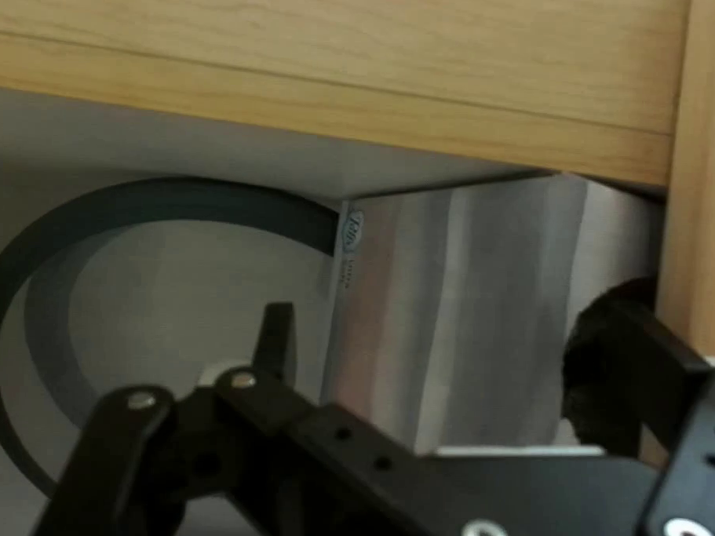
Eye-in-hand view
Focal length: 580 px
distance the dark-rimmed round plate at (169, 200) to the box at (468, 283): 6 in
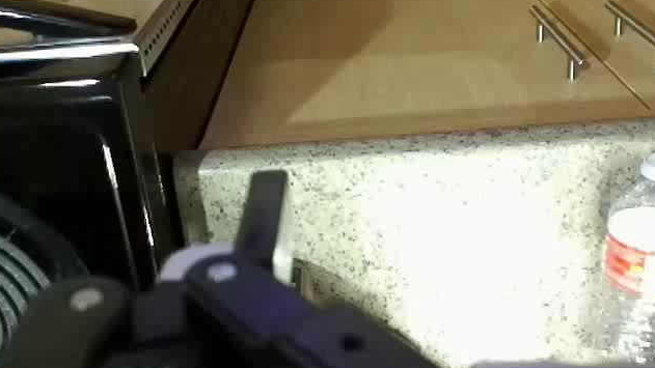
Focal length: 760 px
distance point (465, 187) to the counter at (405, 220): 2 in
